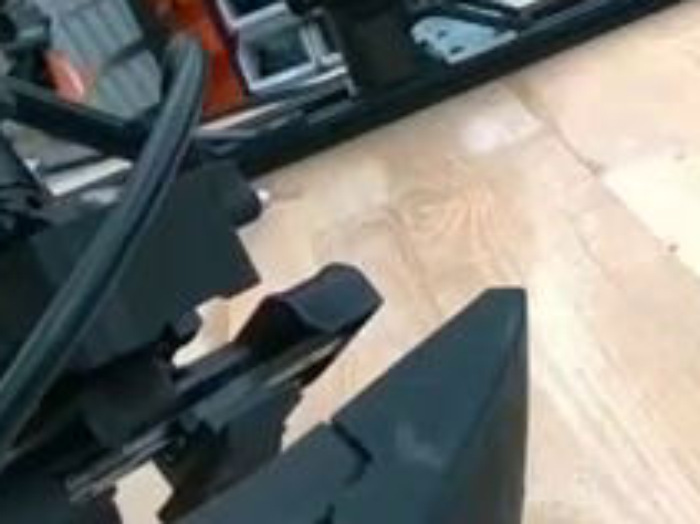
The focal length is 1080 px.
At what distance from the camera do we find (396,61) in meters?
0.717

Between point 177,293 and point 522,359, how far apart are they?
0.182 meters

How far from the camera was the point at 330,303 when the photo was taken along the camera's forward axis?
0.351 m

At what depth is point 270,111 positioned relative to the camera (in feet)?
2.490

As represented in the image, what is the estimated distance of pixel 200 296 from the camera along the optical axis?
0.270 m

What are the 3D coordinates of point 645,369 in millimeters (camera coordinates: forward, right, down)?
(375, 105, 39)

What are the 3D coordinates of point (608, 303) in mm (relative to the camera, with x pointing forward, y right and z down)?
(424, 104, 17)

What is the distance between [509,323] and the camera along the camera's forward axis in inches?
3.80

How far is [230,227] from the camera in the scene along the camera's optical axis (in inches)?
10.86

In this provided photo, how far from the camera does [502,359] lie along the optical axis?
0.087 meters

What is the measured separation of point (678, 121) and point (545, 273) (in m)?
0.145

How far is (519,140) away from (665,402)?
0.279m

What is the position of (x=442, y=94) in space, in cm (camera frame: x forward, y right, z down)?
(71.6, 6.3, -11.2)

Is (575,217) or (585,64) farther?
(585,64)

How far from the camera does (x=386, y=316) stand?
492 millimetres

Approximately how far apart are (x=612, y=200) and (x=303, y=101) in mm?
314

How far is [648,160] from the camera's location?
52.1 centimetres

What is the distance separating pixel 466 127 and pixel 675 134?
15.6 centimetres
